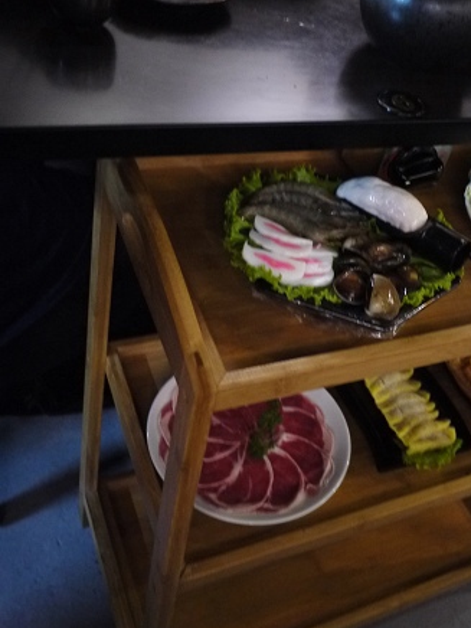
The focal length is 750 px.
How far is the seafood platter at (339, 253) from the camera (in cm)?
78.1
